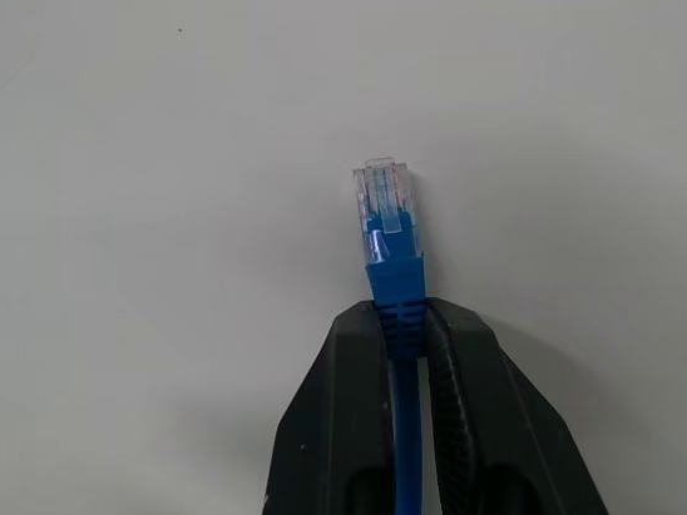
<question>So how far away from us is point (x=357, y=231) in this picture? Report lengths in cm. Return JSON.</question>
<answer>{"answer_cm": 10.4}</answer>
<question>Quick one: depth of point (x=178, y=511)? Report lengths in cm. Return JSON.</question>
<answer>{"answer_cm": 11.0}</answer>
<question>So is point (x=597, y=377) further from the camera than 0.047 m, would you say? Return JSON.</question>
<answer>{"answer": true}</answer>
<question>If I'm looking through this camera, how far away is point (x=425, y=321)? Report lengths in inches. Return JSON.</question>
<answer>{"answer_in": 3.4}</answer>
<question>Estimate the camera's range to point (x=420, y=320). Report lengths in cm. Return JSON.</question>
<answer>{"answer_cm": 9.0}</answer>
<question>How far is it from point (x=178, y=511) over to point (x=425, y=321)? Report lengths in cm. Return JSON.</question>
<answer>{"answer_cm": 7.3}</answer>
